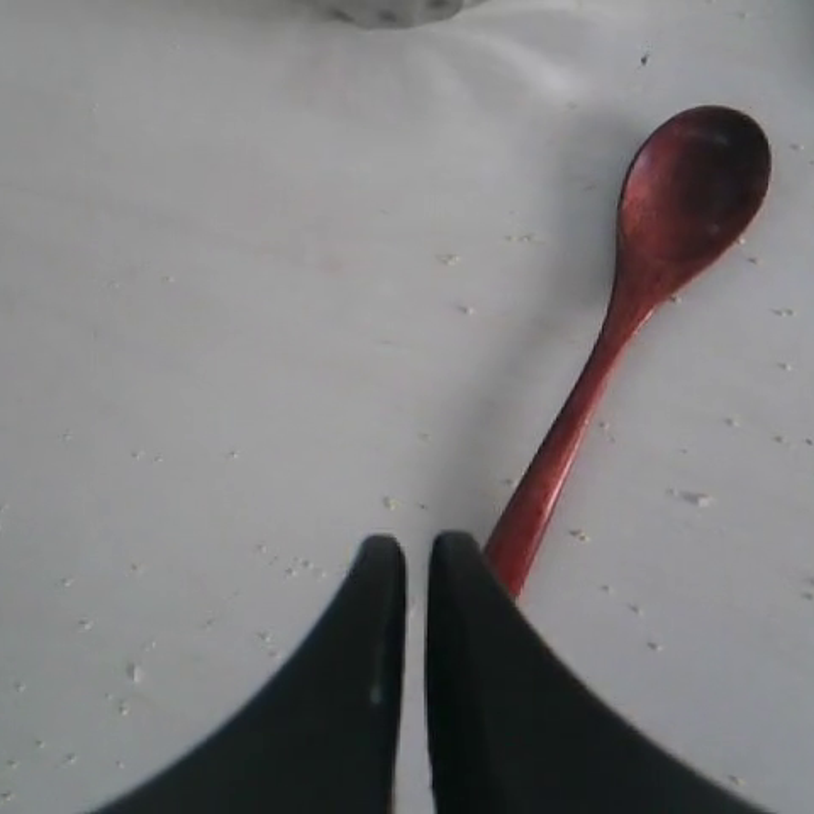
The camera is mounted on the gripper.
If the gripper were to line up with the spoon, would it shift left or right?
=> The spoon? right.
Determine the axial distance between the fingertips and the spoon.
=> 17.1 centimeters in the pointing direction.
